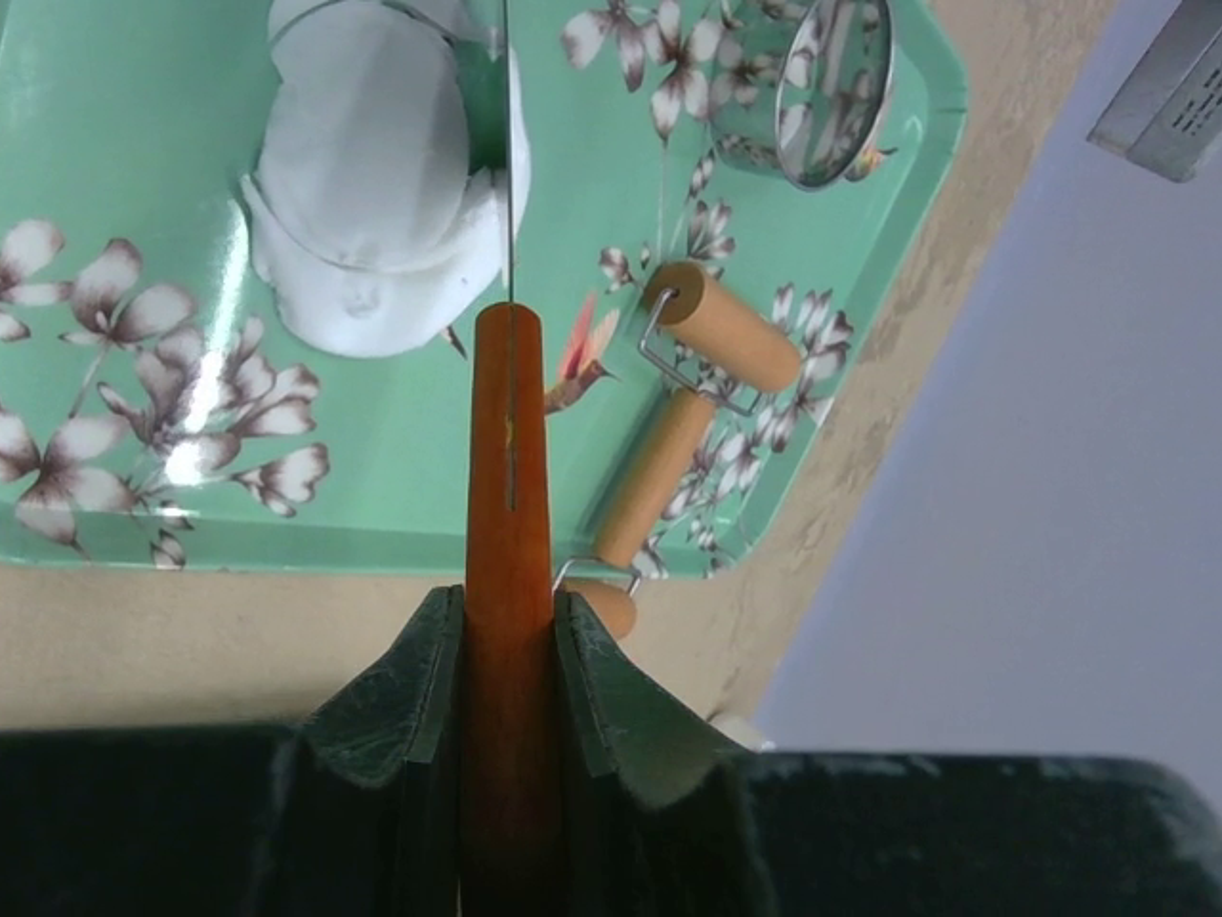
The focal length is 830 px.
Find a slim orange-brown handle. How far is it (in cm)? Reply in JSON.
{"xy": [512, 849], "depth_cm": 9.5}
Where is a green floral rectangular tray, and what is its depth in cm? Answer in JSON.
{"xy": [119, 425], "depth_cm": 24.3}
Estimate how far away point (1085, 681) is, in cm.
56.0
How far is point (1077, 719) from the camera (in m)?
0.56
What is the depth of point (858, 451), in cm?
59.1
